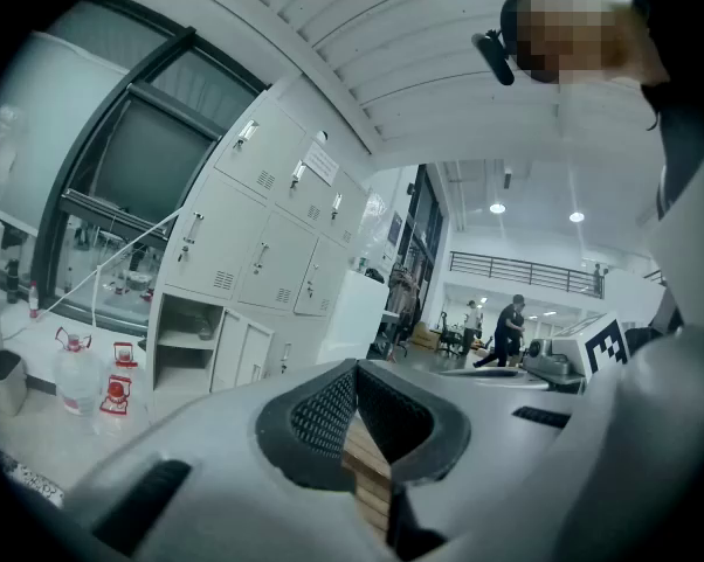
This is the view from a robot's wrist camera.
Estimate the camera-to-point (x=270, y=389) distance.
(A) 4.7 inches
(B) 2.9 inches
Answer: (B) 2.9 inches
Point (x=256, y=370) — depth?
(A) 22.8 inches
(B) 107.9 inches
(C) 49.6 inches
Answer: (A) 22.8 inches
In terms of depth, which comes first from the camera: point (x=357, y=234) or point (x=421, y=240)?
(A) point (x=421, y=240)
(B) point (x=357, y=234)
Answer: (B) point (x=357, y=234)
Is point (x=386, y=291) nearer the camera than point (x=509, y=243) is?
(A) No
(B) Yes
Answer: (B) Yes
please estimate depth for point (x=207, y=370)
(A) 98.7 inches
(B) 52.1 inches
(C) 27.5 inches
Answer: (C) 27.5 inches
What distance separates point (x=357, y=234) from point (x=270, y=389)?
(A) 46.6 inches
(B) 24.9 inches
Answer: (A) 46.6 inches
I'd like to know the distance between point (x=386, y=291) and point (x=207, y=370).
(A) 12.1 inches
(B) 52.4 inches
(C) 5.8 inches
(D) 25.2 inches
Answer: (B) 52.4 inches
